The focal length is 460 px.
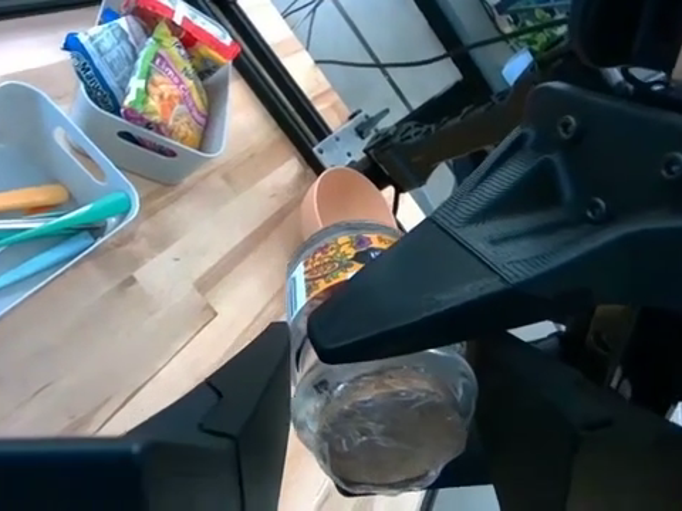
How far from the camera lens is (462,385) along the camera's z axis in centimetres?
8.8

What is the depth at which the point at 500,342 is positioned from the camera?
90mm

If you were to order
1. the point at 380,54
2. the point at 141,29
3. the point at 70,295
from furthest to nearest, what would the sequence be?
1. the point at 380,54
2. the point at 141,29
3. the point at 70,295

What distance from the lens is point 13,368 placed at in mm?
352

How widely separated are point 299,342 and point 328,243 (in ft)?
0.11

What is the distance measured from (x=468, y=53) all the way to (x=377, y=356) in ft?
3.42

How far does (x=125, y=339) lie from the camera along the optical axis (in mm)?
418

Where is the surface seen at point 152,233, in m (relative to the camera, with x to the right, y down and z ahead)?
(-0.196, -0.023, 0.475)

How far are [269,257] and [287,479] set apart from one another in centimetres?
25.2

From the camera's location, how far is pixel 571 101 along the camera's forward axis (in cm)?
10.0

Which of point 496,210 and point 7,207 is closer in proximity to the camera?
point 496,210

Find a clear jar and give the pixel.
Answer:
(377, 383)

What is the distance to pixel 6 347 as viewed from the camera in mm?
354

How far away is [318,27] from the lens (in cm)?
250.7

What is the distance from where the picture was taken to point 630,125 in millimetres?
89

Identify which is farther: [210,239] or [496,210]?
[210,239]

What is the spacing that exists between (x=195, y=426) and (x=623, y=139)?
93mm

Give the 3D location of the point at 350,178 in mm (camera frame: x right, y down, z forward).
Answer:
(12, -105, 628)
